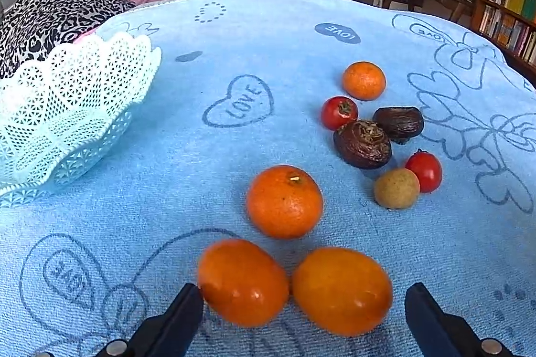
Q: Which way, left or right in the camera's view, would the tan round fruit seen at (396, 191) move if kicked on the side turned toward the mandarin seen at (239, 279)?
A: right
Q: If a gradient fades the image to black at its bottom edge, which of the tan round fruit seen at (396, 191) or the mandarin seen at (239, 279) would be dimmed more?
A: the mandarin
Q: To push the tan round fruit seen at (396, 191) out of the shot without it ever being centred, should the camera turn right or left?
A: left
Q: Starting at the camera, which would the arm touch after the longer straight move, the mandarin seen at (239, 279) or the tan round fruit seen at (396, 191)?
A: the tan round fruit
Q: If you moved straight from the lens to each object at the same pace, which trip, to the mandarin seen at (239, 279) or the tan round fruit seen at (396, 191), would be quicker?
A: the mandarin
